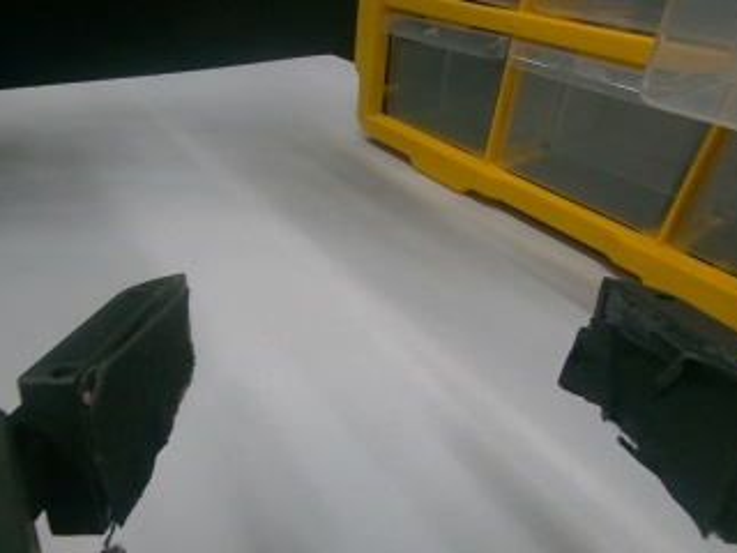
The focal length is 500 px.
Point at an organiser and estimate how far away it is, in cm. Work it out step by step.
Pixel: (609, 150)
Endpoints: (513, 94), (686, 172)
Apparent size = sqrt((686 - 513)^2 + (172 - 94)^2) = 190 px
Actual size: about 10.8 cm
Depth = focal length * actual size / apparent size = 500 * 10.8 / 190 = 28.4 cm
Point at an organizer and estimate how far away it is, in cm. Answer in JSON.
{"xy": [689, 197], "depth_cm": 25.0}
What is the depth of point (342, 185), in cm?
36.8
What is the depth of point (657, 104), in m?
0.16
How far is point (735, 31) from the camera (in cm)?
14.0
